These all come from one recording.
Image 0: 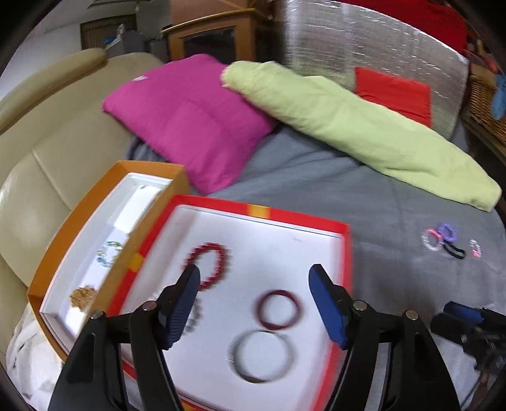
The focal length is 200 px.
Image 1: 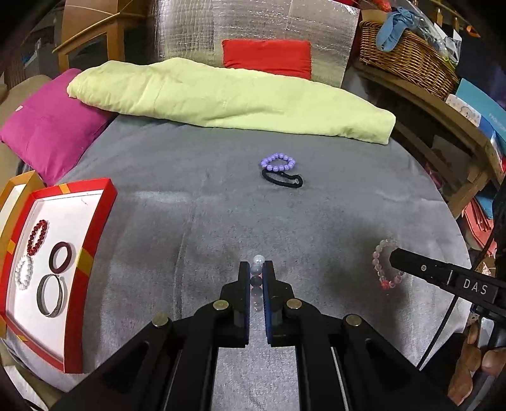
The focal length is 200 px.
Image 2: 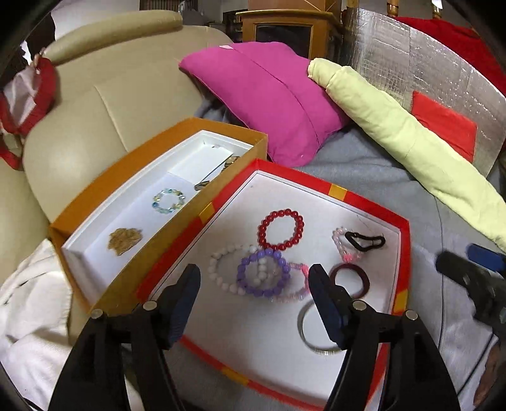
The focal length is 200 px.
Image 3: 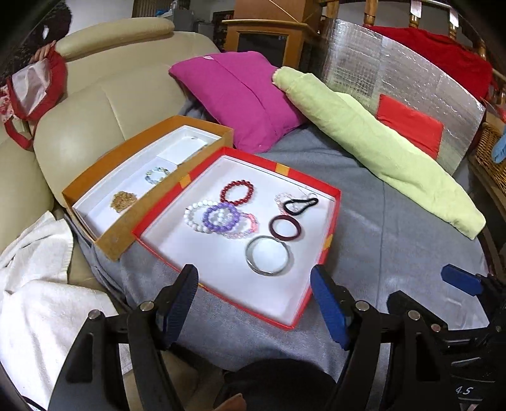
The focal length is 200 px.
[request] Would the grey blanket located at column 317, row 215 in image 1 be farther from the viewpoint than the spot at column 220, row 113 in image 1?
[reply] No.
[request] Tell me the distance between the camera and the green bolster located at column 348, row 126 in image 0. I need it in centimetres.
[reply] 32.8
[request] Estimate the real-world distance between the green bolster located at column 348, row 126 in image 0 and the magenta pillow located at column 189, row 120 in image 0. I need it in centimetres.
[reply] 31.1
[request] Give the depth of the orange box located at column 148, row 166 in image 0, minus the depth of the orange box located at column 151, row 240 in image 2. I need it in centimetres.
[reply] 14.4
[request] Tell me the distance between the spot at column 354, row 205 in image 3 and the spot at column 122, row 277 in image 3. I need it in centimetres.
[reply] 45.3
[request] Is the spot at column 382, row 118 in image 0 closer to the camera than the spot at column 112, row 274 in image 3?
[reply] No.
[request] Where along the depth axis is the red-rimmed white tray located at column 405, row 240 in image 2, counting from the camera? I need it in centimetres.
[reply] 20.9
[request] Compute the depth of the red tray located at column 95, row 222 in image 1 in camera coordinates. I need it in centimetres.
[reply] 18.5
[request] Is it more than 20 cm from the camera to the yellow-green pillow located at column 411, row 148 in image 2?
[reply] Yes.
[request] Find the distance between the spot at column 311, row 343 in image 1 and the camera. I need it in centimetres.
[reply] 5.6
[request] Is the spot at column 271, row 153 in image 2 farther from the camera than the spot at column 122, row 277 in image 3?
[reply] Yes.
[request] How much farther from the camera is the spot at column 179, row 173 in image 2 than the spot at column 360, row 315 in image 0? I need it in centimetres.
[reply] 25.5
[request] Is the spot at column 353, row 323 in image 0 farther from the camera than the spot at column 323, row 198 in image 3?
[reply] No.
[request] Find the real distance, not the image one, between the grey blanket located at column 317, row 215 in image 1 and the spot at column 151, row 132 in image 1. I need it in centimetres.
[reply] 38.1
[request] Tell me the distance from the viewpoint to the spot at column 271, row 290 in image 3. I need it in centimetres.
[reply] 23.8
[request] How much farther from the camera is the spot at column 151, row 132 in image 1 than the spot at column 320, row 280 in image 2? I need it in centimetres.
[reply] 26.7
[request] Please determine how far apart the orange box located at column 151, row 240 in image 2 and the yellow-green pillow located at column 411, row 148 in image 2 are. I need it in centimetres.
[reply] 50.1
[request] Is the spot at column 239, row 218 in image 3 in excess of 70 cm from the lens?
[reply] No.
